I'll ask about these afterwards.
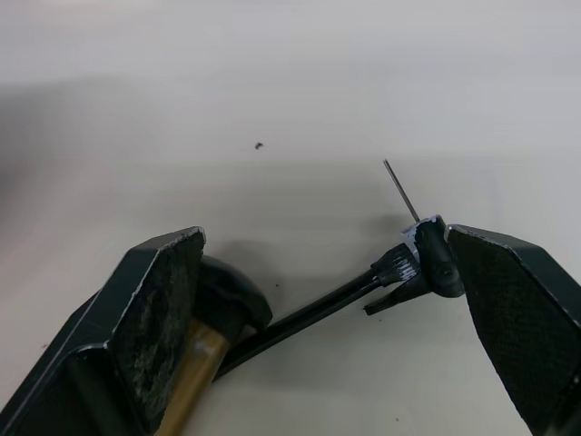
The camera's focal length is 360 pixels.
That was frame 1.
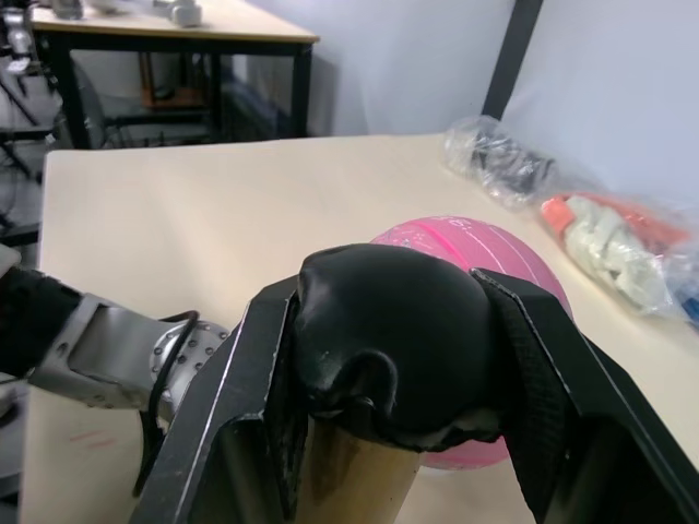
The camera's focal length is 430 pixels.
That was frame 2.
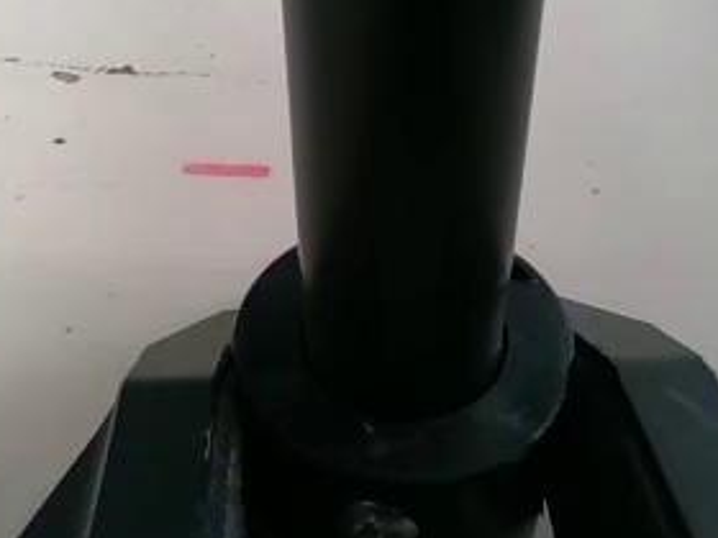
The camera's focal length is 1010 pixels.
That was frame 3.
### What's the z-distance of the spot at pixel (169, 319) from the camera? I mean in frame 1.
around 2.9 inches

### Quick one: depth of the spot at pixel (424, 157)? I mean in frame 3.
around 2.5 inches

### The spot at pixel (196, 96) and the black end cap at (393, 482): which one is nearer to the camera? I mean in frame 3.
the black end cap at (393, 482)

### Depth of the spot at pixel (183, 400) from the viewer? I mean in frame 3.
around 2.9 inches

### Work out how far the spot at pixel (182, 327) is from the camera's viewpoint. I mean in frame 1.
around 3.1 inches

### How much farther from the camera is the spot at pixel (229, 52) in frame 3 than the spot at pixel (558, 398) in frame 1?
3.6 inches

